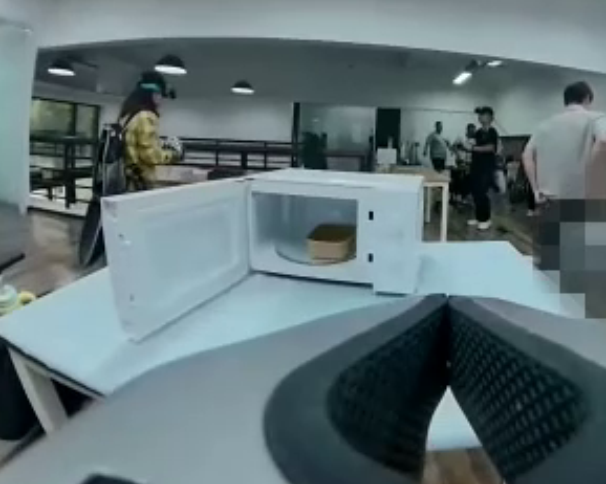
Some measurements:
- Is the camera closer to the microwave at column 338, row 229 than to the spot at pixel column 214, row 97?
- yes
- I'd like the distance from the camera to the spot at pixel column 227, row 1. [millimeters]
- About 2985 mm from the camera.
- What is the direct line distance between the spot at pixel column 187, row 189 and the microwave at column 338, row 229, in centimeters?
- roughly 45.3 cm
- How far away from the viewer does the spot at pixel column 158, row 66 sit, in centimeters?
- Looks like 494.9 cm.
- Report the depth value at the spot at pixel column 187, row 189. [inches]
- Around 27.4 in.
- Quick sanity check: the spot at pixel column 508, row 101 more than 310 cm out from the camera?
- yes
